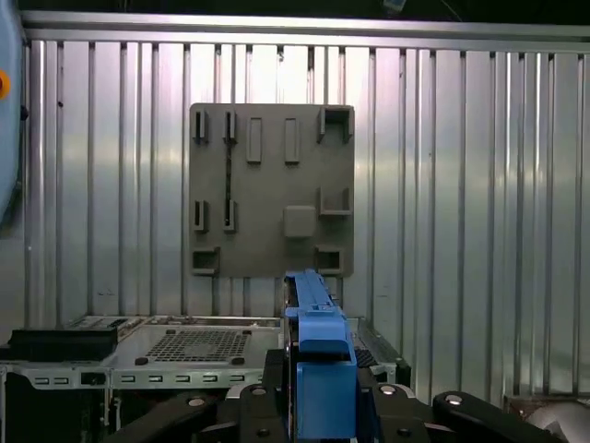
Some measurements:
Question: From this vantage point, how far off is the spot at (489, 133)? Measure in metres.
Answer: 0.538m

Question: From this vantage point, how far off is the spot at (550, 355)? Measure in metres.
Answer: 0.551m

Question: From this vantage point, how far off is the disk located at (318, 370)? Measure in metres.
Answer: 0.126m

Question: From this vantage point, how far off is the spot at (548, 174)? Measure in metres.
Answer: 0.544m

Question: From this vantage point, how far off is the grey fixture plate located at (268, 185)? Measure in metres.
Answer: 0.523m

